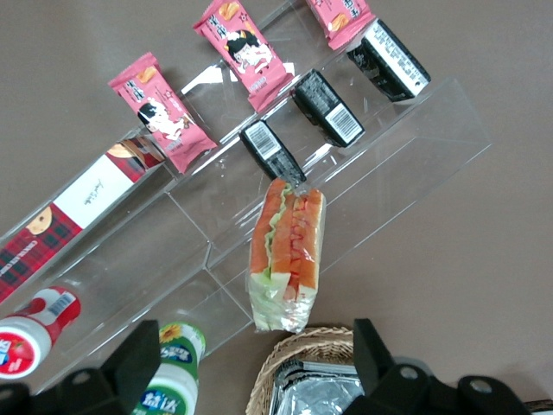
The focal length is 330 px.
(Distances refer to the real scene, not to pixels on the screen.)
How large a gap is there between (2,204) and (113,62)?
240 millimetres

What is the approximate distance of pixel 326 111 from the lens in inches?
11.89

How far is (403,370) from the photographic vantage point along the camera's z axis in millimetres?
96

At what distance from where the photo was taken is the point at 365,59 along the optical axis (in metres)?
0.309

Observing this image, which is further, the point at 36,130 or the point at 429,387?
the point at 36,130

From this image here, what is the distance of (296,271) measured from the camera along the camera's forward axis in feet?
0.714

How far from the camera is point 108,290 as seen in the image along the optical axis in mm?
457

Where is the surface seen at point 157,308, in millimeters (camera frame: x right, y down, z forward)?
(-121, 99, 328)

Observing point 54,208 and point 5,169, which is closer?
point 54,208

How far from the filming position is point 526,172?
18.87 inches

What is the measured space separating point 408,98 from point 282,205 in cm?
16.0

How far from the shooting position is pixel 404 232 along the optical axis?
0.487 m

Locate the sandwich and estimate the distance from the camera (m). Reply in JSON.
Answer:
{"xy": [288, 254], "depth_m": 0.226}

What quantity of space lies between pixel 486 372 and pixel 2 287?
696 millimetres

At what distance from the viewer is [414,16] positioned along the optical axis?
0.422 m

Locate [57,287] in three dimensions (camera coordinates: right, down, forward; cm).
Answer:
(-25.3, 9.0, 37.4)

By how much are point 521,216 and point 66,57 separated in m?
0.660

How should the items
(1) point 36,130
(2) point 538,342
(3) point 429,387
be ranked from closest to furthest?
(3) point 429,387
(1) point 36,130
(2) point 538,342
